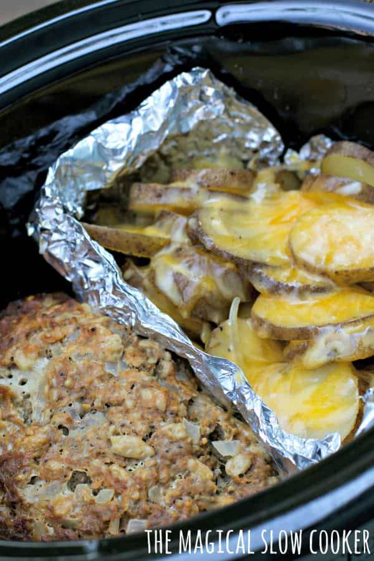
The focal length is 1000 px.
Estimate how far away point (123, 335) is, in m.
0.47
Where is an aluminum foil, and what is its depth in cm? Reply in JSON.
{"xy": [97, 270], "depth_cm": 48.9}
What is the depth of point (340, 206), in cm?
46.5
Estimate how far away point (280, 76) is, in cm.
52.1
